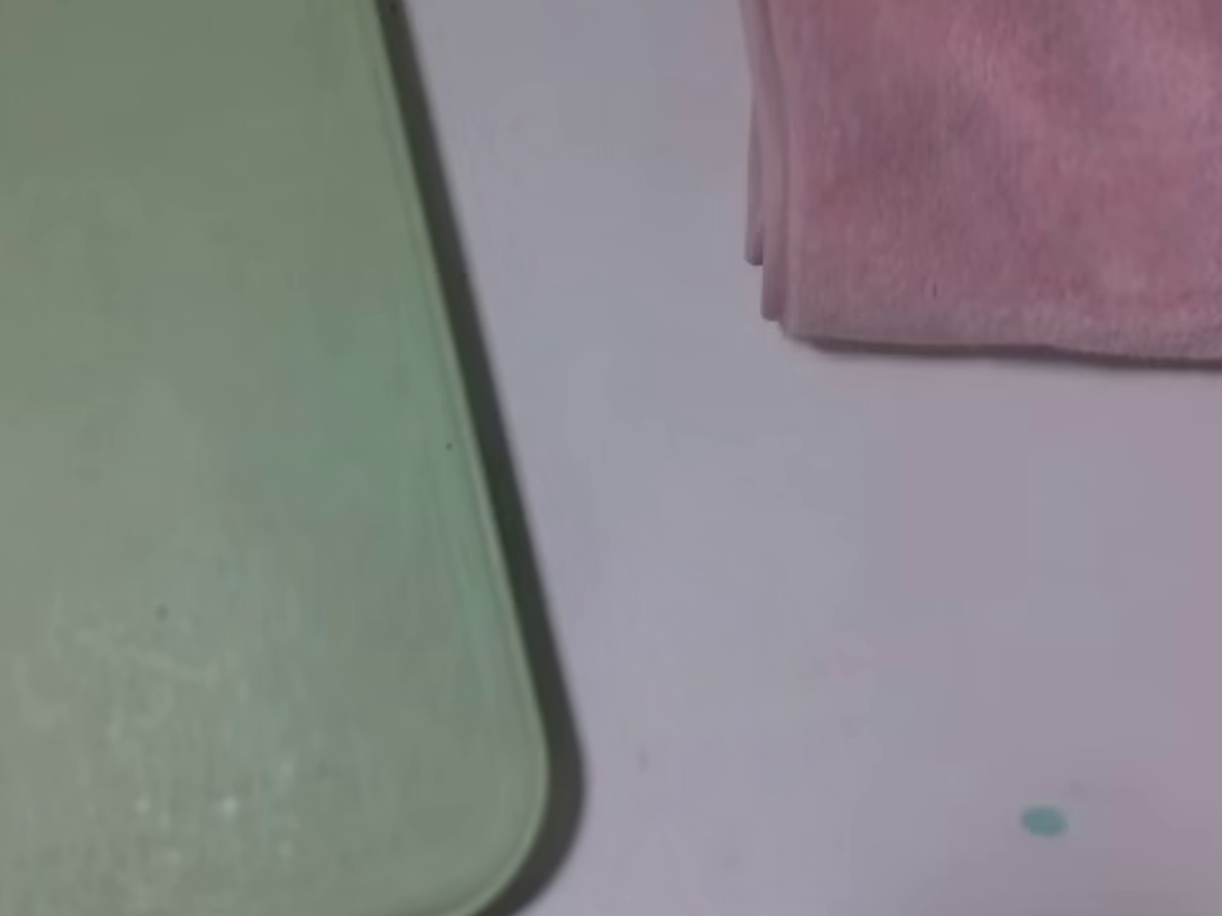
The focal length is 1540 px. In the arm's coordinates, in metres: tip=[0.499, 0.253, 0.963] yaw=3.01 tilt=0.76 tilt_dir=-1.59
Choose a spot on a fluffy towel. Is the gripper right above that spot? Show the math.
Fluffy towel: at (1052, 11)
Spot straight below the gripper: (684, 899)
Gap right in the picture ≈ 0.093 m
Gap up in the picture ≈ 0.191 m
Picture right, in the arm's axes = (cos(yaw), sin(yaw)) = (cos(3.01), sin(3.01)) = (-0.991, 0.131)
Picture up, in the arm's axes = (-sin(yaw), cos(yaw)) = (-0.131, -0.991)
Move = gap right · picture right + gap up · picture up = 0.093 · (-0.991, 0.131) + 0.191 · (-0.131, -0.991) = (-0.117, -0.177) m
New position = tip + move = (0.499, 0.253) + (-0.117, -0.177) = (0.382, 0.076) m
Length of the move = √((-0.117)² + (-0.177)²) = 0.212 m
Lined up (within 0.02 m)? 0.212 ≥ 0.02, so no
